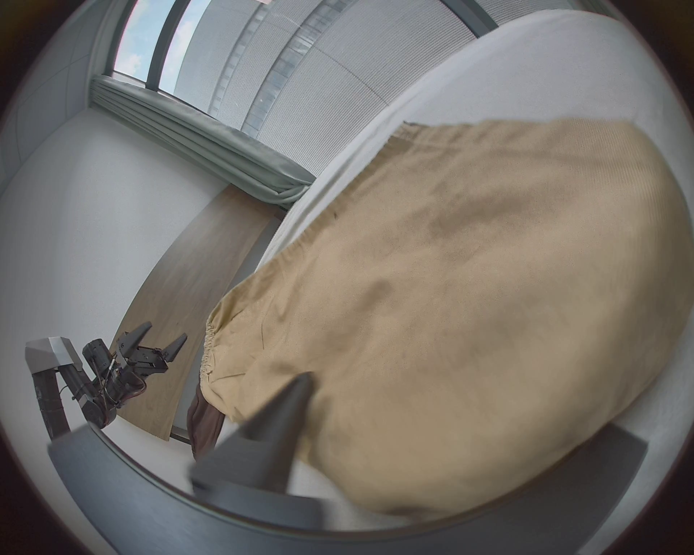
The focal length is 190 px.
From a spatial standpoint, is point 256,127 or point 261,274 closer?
point 261,274

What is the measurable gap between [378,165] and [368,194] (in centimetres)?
5.0

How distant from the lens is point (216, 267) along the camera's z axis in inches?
34.04

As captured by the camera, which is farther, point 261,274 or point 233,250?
point 233,250

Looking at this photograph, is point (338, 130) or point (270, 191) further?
point (270, 191)

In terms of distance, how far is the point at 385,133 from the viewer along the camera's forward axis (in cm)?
29.4

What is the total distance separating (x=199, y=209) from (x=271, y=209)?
472 mm

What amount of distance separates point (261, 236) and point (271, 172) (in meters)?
0.416

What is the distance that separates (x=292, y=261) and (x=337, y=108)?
1.044 m

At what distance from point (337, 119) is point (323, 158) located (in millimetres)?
256

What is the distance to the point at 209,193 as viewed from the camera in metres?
0.983

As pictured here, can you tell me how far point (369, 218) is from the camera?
0.645 feet

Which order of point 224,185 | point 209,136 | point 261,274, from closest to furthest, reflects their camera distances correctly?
point 261,274, point 209,136, point 224,185

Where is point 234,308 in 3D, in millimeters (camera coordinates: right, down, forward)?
(-202, 53, 305)

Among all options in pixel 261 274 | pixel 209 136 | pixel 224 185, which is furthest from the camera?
pixel 224 185

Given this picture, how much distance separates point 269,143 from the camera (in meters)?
0.988

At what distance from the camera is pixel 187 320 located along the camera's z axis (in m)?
0.691

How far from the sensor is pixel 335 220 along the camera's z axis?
0.277m

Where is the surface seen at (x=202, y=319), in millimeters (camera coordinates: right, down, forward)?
(-672, 191, 736)

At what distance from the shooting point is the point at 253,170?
3.250 feet

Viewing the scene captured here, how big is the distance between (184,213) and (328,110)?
1.010 meters

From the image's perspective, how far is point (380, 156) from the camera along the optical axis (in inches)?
9.08

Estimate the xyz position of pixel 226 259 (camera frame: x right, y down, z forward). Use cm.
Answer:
(-65.1, -10.5, 91.4)
